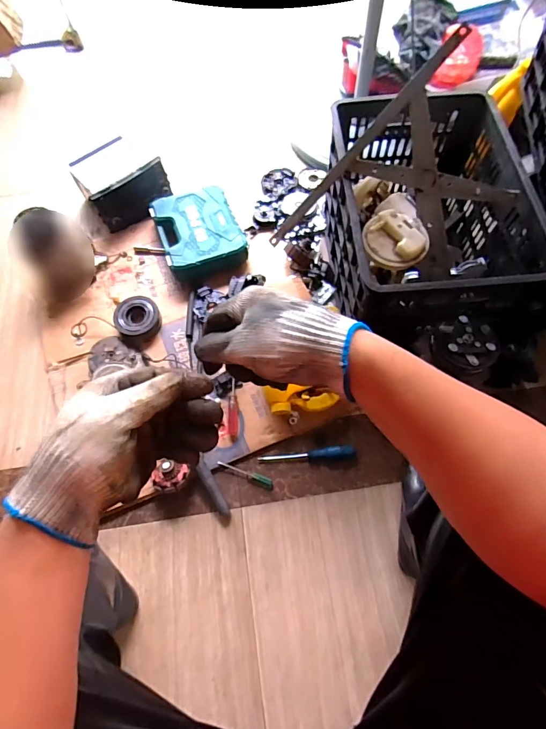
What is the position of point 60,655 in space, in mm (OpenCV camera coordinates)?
(-138, 189, 260)

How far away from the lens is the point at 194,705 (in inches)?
26.65

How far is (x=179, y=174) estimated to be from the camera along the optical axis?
1152mm

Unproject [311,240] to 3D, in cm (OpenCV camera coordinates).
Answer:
(10.0, -32.1, 104.0)

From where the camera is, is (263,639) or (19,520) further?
(263,639)

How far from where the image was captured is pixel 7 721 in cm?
23.0

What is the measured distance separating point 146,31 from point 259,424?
1.577 meters

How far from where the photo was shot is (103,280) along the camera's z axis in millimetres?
1041

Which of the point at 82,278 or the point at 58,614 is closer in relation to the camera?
the point at 58,614

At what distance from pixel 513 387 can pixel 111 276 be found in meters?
0.994

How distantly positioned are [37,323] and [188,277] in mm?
394

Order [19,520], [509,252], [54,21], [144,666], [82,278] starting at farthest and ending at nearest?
[54,21], [82,278], [509,252], [144,666], [19,520]

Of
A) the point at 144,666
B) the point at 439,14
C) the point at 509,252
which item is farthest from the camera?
the point at 439,14

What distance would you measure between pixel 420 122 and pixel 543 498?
2.271 ft

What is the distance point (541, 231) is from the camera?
0.709 m

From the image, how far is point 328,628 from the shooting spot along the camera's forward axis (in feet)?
2.385

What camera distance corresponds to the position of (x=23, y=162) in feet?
4.167

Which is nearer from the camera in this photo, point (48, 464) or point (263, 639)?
point (48, 464)

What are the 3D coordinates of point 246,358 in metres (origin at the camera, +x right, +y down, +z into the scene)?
(-0.020, -0.004, 0.303)

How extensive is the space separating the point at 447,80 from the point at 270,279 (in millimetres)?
753

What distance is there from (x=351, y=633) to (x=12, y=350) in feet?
3.170

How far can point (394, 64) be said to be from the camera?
1115mm

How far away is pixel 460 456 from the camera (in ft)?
0.870
